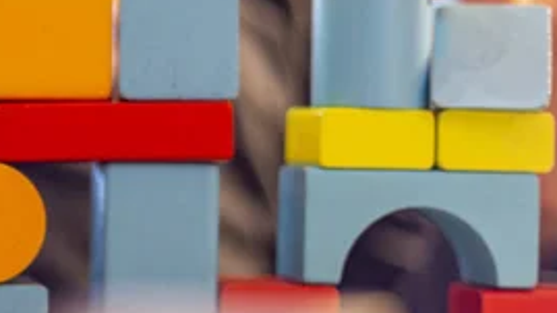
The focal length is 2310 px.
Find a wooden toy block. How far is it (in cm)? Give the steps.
Location: (437, 195)
Opposite edges: (278, 214), (539, 224)
Size in the image = √((539 − 278)² + (224 − 214)²) = 261 px
Physical size ≈ 6.4 cm
Distance from the camera = focal length × physical size / size in the image = 2310 × 6.4 / 261 = 56.6 cm
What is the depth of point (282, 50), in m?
0.614
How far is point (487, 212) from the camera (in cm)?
56.2
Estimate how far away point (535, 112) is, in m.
0.566
